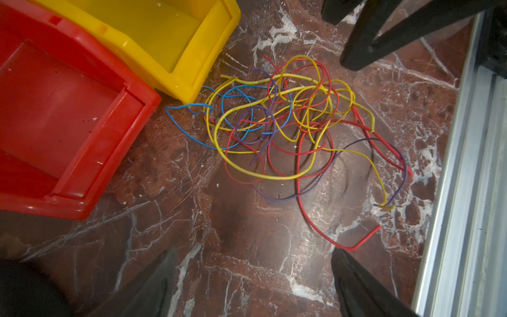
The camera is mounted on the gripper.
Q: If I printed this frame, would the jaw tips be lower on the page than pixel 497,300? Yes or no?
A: no
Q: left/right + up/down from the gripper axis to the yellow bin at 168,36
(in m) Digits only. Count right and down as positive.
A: -0.101, -0.113
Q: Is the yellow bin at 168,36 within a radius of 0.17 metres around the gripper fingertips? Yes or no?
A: no
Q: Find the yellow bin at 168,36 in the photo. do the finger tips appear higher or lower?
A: lower
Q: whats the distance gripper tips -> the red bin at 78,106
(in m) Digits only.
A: 0.228
